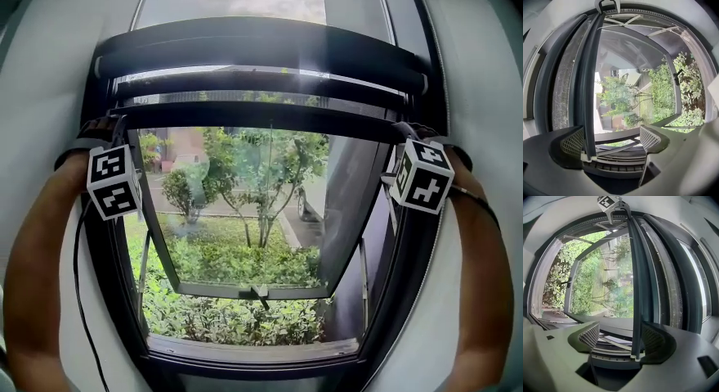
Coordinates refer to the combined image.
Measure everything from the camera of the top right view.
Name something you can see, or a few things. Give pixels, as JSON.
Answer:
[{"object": "bar", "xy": [590, 96]}]

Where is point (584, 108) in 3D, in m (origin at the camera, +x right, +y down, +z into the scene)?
(-0.049, 0.014, 0.068)

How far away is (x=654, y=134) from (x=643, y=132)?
0.026 metres

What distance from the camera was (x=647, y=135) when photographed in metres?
0.057

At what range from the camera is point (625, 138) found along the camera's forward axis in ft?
0.619

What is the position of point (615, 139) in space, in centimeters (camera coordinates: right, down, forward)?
(-1.6, 14.4, 17.6)

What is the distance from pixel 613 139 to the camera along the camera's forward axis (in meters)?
0.175

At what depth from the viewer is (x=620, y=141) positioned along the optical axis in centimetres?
18.0

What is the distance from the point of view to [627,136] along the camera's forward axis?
0.635 feet

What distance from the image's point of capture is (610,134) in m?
0.193

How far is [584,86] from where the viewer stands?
0.232 feet

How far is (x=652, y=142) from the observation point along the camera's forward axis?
0.047m
